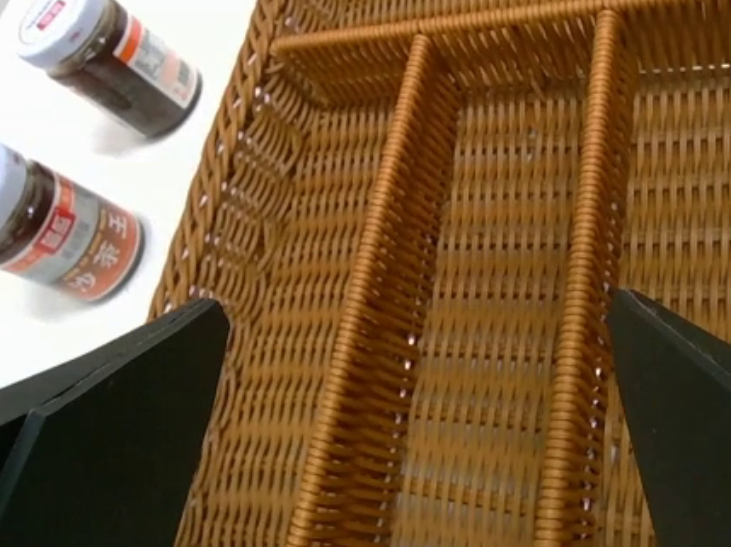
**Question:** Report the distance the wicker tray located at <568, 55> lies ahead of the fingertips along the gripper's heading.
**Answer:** Roughly 167 mm

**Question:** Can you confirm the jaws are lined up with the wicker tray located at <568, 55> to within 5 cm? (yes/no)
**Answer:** No

